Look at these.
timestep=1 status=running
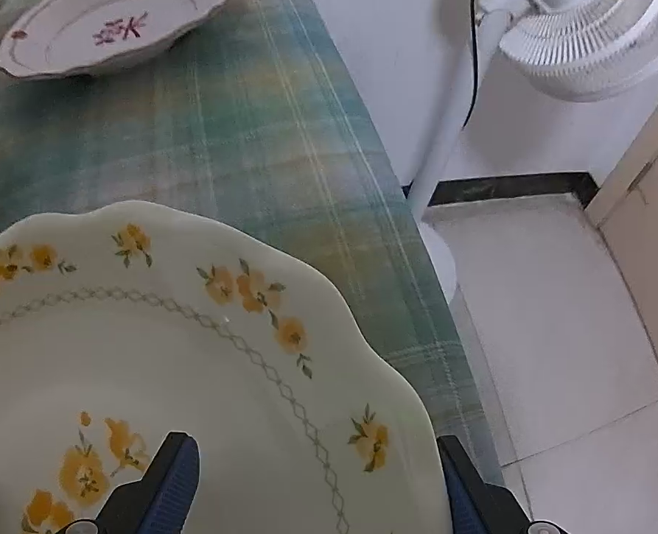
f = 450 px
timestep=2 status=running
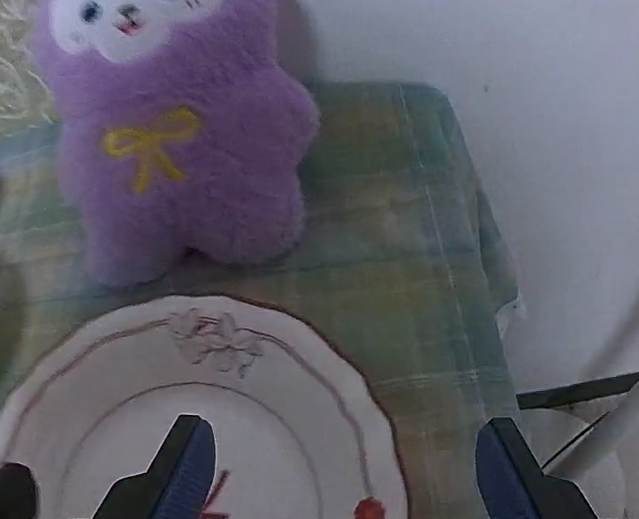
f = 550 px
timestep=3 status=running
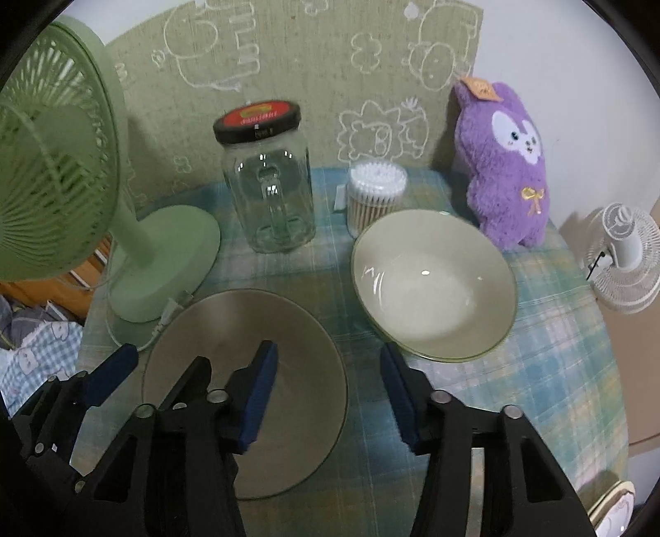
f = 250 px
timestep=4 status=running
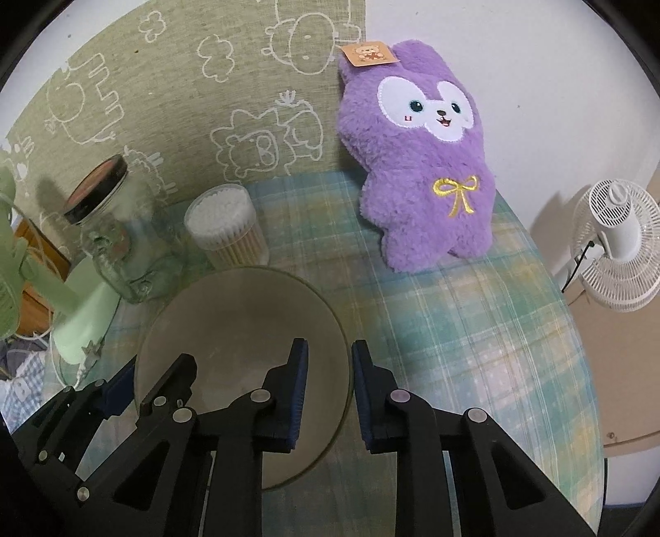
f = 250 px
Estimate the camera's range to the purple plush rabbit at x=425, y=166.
~16.4 cm
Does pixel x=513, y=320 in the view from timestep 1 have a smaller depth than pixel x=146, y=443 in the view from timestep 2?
no
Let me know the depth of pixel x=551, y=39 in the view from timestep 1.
~43.6 cm
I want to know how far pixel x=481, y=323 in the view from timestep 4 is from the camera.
~18.9 cm
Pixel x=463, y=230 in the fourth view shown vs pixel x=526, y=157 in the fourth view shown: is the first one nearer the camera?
yes
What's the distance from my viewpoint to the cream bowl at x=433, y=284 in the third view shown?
~20.7 cm
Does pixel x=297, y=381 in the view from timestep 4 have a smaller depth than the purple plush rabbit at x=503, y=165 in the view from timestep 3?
yes
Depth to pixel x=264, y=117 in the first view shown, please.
~23.2 cm
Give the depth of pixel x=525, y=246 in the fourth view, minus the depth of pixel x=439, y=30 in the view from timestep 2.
-11.7 cm
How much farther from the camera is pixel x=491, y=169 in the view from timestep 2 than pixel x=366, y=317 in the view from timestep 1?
27.2 cm
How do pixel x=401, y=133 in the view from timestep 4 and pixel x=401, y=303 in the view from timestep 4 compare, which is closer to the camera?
pixel x=401, y=133 in the view from timestep 4
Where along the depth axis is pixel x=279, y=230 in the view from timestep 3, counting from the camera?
~22.9 cm
